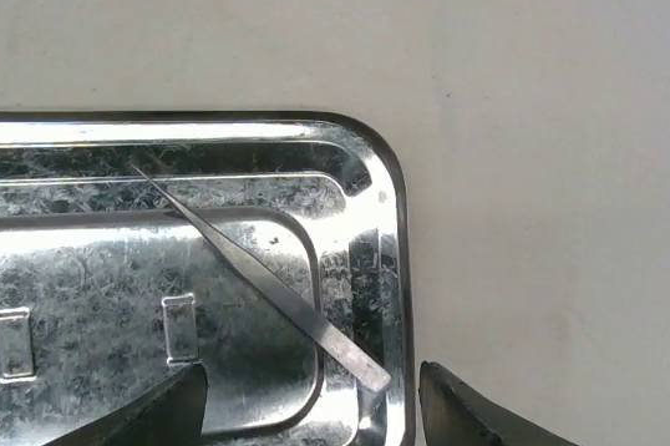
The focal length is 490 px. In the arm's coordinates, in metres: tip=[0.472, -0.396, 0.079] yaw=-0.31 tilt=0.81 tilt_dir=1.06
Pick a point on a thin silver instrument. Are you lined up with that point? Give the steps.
Thin silver instrument: at (287, 300)
Going straight down, the gripper lands at: (292, 344)
Error right in the picture ≈ -0.003 m
Error up in the picture ≈ 0.018 m
Picture right, in the arm's axes = (cos(yaw), sin(yaw)) = (cos(-0.31), sin(-0.31)) = (0.952, -0.305)
Picture up, in the arm's axes = (-sin(yaw), cos(yaw)) = (0.305, 0.952)
Move = error right × picture right + error up × picture up = -0.003 × (0.952, -0.305) + 0.018 × (0.305, 0.952) = (0.003, 0.018) m
Target = tip + move = (0.472, -0.396) + (0.003, 0.018) = (0.475, -0.378) m
Distance to move = √(0.003² + 0.018²) = 0.018 m
Lined up (within 0.02 m)? 0.018 < 0.02, so yes
